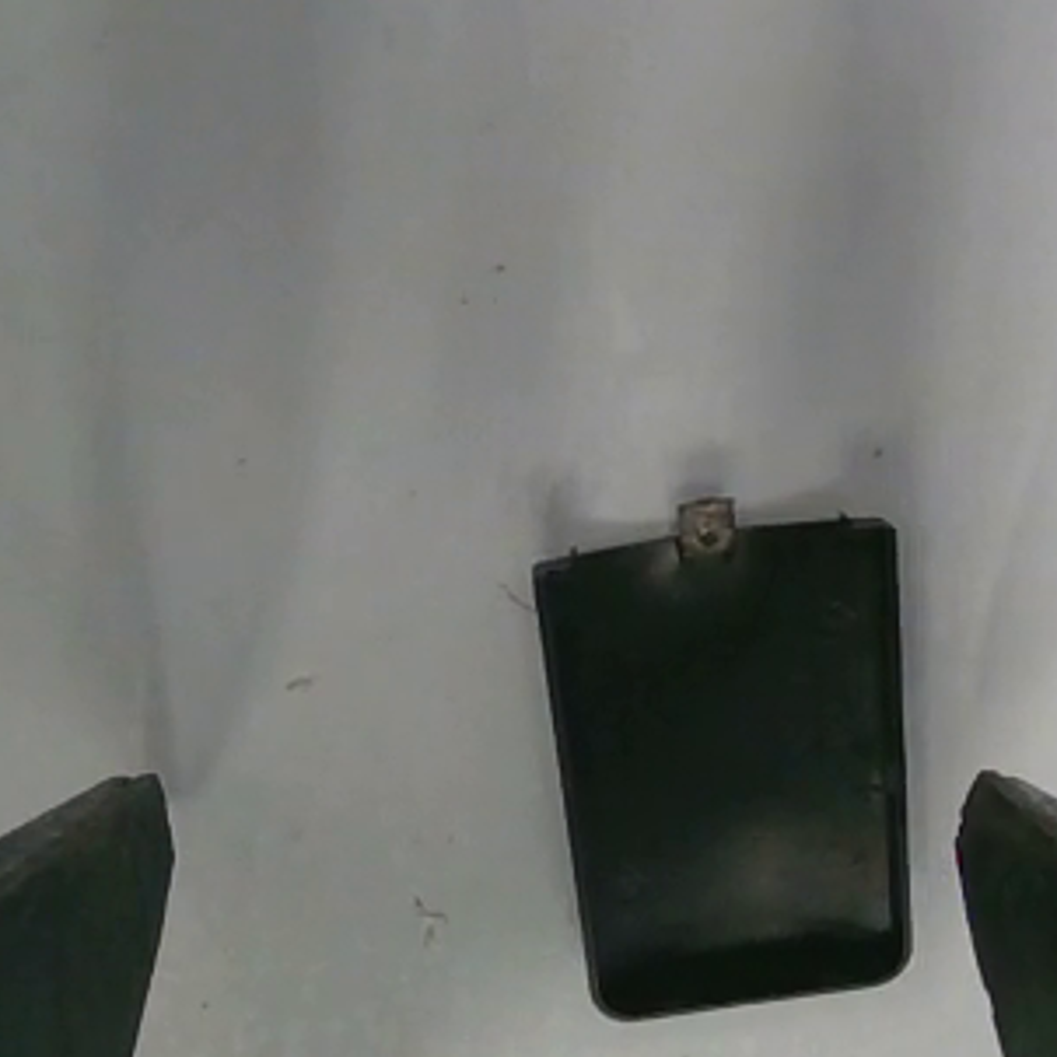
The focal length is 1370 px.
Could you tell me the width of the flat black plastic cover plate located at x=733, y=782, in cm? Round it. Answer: about 4 cm
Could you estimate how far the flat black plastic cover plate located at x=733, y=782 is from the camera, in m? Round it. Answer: about 0.16 m
